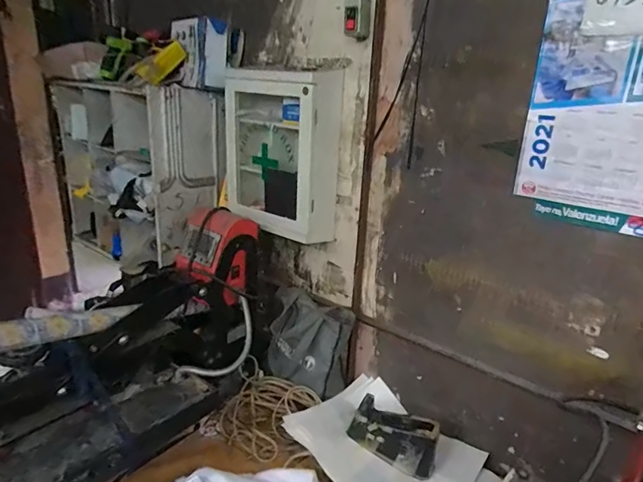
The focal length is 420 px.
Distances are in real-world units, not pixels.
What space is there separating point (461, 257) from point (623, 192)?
1.088 feet

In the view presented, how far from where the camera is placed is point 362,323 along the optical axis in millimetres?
1135

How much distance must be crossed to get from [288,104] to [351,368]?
2.354 feet

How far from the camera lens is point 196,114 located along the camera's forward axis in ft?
3.900

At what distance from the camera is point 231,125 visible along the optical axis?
1.129 meters

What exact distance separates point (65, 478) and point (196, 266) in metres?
0.453

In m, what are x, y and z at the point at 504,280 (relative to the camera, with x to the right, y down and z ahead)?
(0.388, 0.084, 0.872)

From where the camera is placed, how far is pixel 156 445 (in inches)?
33.31

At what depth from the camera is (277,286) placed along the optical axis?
1.187 metres

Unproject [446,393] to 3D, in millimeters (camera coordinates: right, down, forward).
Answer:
(311, 381, 1036)

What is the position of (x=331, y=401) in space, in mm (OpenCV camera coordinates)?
(26, 403, 1069)

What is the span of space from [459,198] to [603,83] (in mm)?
326

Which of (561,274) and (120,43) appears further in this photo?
(120,43)

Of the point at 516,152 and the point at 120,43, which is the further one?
the point at 120,43

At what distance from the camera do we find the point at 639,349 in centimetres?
72.4

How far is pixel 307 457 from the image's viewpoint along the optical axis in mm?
938

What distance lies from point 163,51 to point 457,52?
789 mm

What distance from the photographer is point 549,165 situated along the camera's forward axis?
0.769m

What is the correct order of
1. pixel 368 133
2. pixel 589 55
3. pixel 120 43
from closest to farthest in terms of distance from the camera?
pixel 589 55
pixel 368 133
pixel 120 43

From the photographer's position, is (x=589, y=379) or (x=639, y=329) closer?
(x=639, y=329)

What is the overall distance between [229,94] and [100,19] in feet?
2.354

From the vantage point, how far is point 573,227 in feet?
2.521

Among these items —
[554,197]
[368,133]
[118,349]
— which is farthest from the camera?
[368,133]
